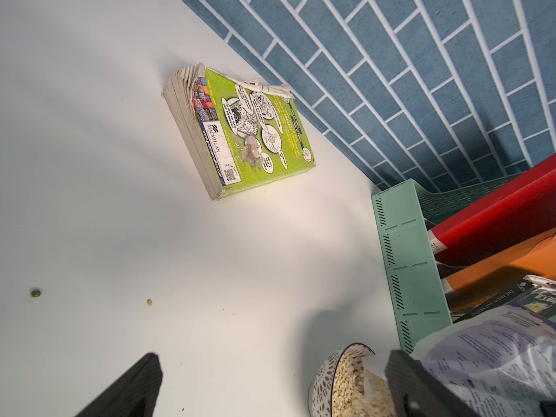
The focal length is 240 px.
(1) from the fingertips, is the slight drift would scatter flakes seen at (346, 375) under 8.6 centimeters away
(Y/N)
Solution: N
(2) distance left right from fingers to the breakfast bowl seen at (320, 383)? Answer in a sentence.
Solution: I'd say 4.9 centimeters to the right.
(3) The breakfast bowl seen at (320, 383): still ahead of the fingertips after they advance 4 centimeters in the direction they face? (Y/N)
Solution: Y
